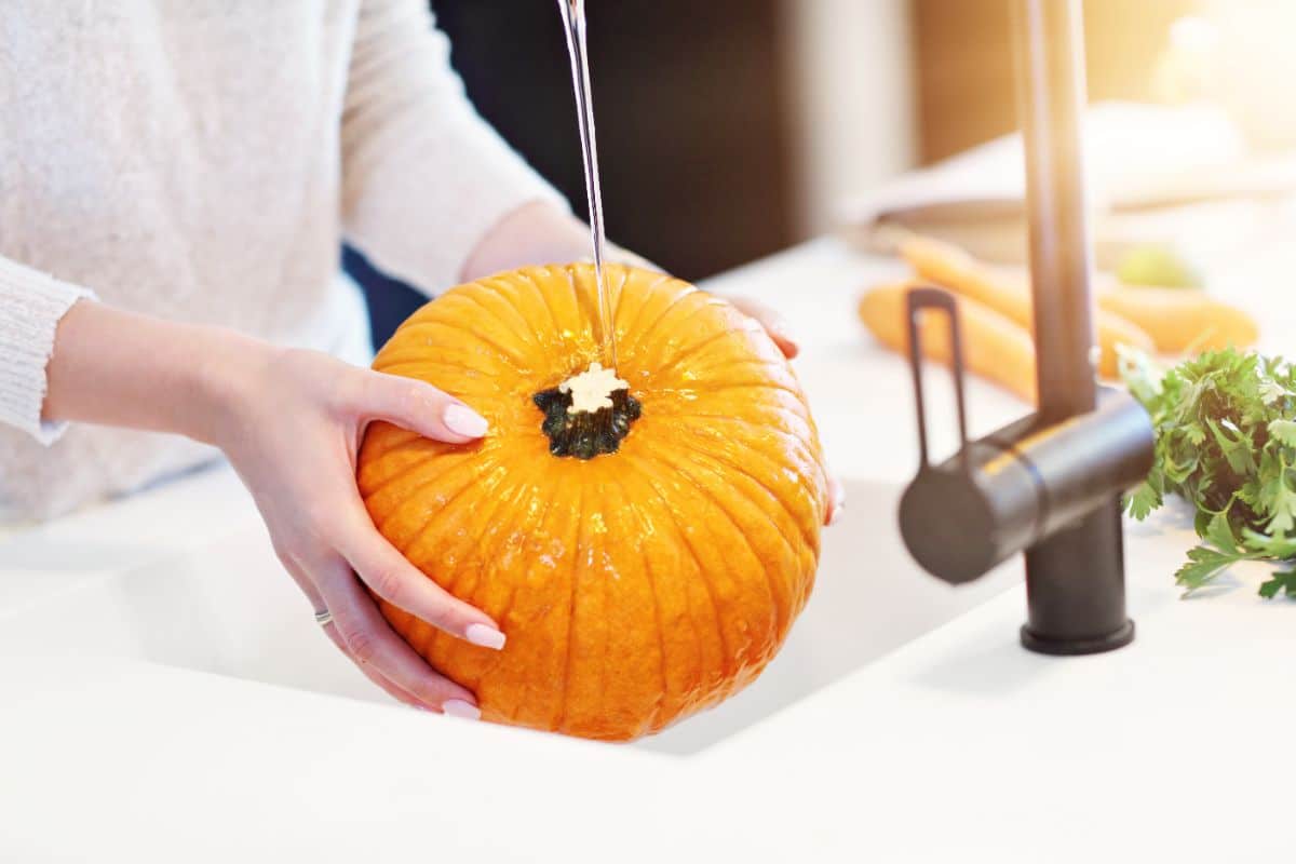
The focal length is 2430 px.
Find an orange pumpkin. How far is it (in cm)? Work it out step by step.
Position in the image: (604, 498)
Opposite edges: (507, 272), (689, 712)
Size in the image = sqrt((689 - 507)^2 + (712 - 272)^2) = 476 px
True size ≈ 22.5 cm
Depth = focal length * true size / size in the image = 2430 * 22.5 / 476 = 114.9 cm
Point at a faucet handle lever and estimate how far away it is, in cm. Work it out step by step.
Position in the image: (915, 362)
Opposite edges: (927, 285), (964, 469)
Size in the image = sqrt((964 - 927)^2 + (469 - 285)^2) = 188 px
True size ≈ 7.5 cm
Depth = focal length * true size / size in the image = 2430 * 7.5 / 188 = 96.9 cm
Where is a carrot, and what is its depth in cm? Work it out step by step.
Position in the image: (1012, 296)
Opposite edges: (901, 246), (1149, 350)
Size in the image = sqrt((1149 - 901)^2 + (350 - 246)^2) = 269 px
True size ≈ 19.5 cm
Depth = focal length * true size / size in the image = 2430 * 19.5 / 269 = 176.2 cm
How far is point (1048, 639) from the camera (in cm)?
107.1
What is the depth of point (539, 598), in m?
1.126
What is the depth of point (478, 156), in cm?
171.3
